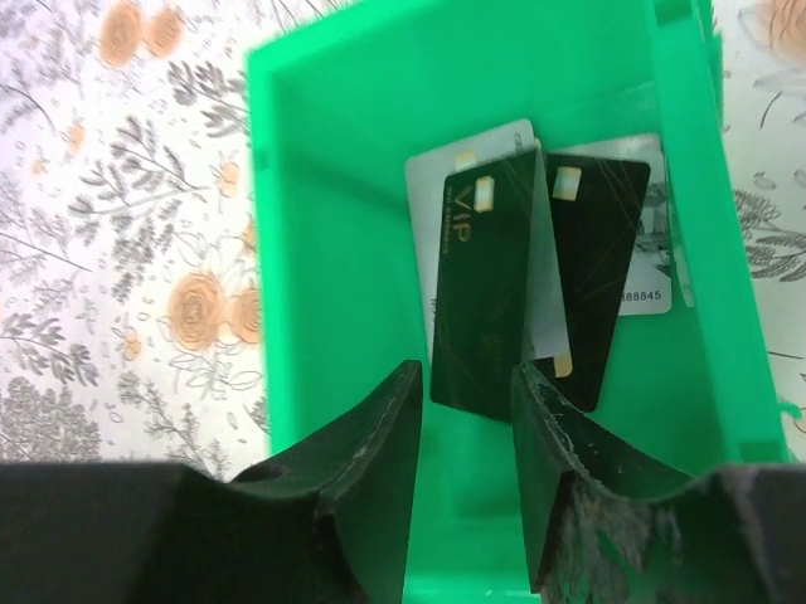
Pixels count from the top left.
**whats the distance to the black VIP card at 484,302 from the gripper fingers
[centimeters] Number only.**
4.2

